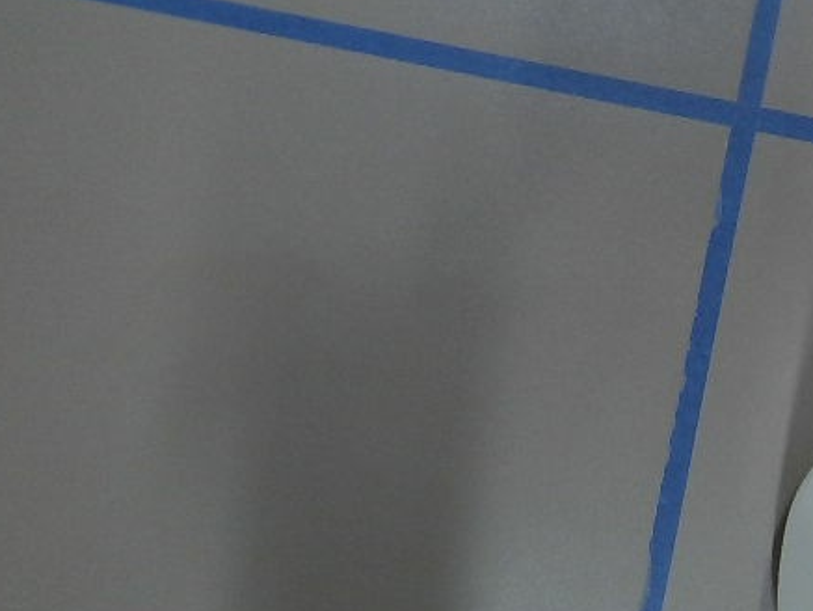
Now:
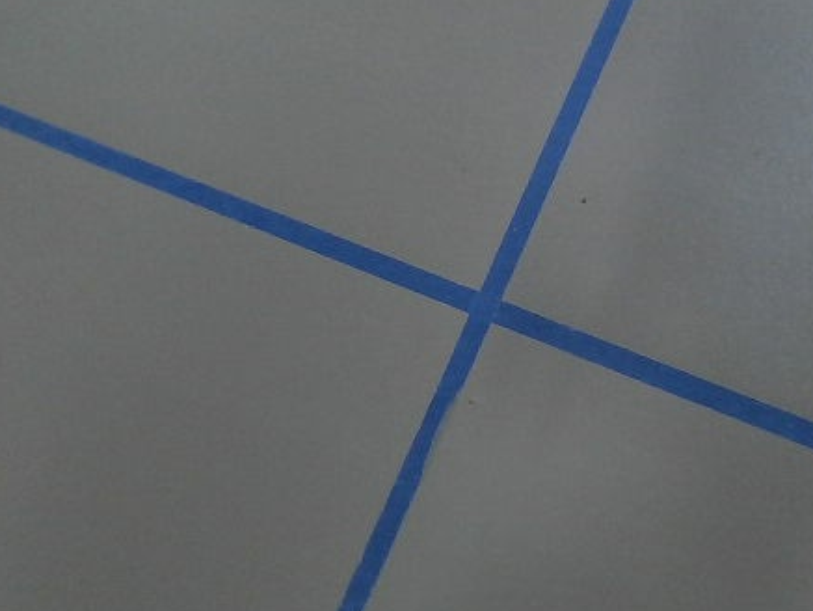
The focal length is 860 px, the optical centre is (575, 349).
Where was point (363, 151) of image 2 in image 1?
out of view
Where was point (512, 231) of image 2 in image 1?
out of view
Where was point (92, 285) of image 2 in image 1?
out of view
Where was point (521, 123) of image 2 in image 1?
out of view
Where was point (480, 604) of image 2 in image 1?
out of view
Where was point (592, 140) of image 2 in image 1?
out of view
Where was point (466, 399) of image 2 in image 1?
out of view
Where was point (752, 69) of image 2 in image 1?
out of view
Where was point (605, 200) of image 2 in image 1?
out of view
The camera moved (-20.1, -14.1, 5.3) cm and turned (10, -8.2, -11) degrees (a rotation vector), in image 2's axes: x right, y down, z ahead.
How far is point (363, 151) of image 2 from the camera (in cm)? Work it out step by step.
In image 1: out of view, so can't triangulate
Depth by eye ≈ 37.6 cm
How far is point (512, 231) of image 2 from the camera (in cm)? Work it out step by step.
In image 1: out of view, so can't triangulate
Depth by eye ≈ 36.2 cm
